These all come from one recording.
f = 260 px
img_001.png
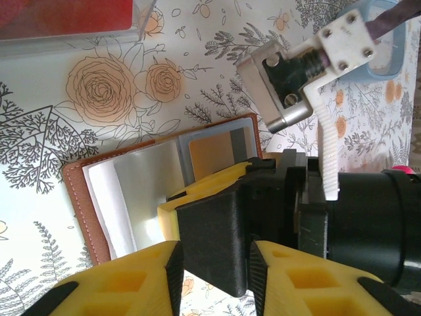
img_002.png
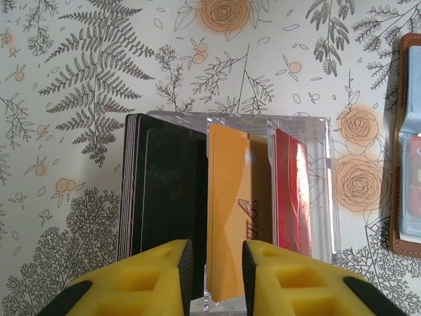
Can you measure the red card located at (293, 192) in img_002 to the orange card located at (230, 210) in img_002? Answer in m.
0.041m
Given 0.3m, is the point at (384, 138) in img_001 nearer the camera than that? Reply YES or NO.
NO
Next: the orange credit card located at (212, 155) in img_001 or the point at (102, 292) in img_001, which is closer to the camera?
The point at (102, 292) in img_001
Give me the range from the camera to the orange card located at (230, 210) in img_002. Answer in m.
0.137m
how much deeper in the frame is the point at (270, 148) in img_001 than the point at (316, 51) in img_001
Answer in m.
0.153m
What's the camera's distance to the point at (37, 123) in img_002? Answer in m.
0.215m
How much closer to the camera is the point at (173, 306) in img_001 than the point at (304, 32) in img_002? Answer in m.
0.126m
